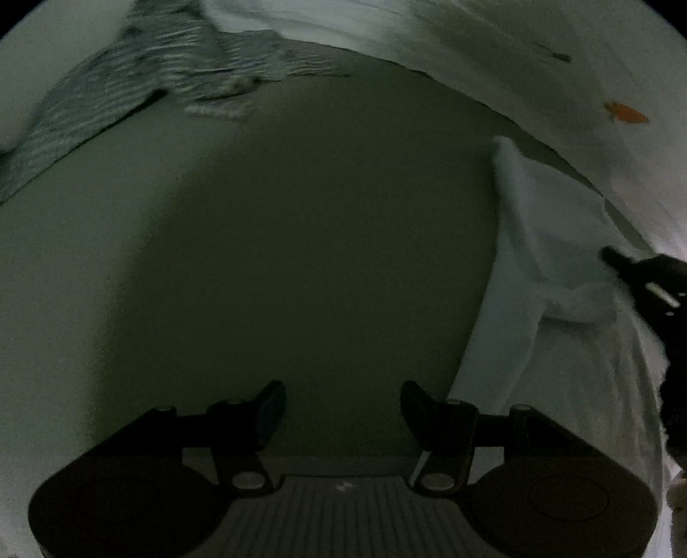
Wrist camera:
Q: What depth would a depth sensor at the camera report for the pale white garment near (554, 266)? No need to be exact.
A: Looks like 0.27 meters.
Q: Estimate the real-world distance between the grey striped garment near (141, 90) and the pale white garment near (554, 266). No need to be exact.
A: Approximately 0.50 meters.
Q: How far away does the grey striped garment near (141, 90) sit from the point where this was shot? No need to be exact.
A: I'd estimate 0.26 meters.
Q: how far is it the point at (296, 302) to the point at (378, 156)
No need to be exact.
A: The distance is about 0.19 meters.
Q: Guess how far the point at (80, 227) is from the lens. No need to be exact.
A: Looks like 0.22 meters.
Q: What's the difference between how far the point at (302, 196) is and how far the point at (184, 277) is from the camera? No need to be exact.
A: The point at (302, 196) is farther by 0.05 meters.
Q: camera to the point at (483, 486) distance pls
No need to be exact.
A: It's 0.06 meters away.
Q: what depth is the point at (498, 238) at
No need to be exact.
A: Close to 0.29 meters.
